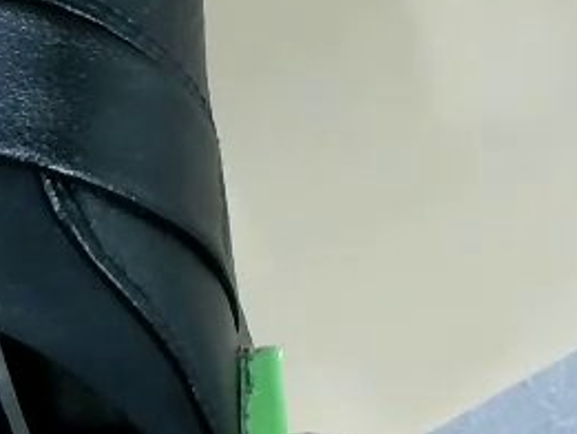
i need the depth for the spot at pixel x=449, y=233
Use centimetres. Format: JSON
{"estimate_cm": 35.1}
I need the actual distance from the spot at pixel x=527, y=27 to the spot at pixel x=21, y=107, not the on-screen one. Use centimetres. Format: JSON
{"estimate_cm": 26.3}
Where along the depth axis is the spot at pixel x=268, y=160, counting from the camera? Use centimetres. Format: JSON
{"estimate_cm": 34.5}
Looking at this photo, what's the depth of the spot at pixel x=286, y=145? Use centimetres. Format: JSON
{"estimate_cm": 34.1}
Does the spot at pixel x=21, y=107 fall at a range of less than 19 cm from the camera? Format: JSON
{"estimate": true}
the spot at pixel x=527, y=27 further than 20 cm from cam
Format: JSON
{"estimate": true}
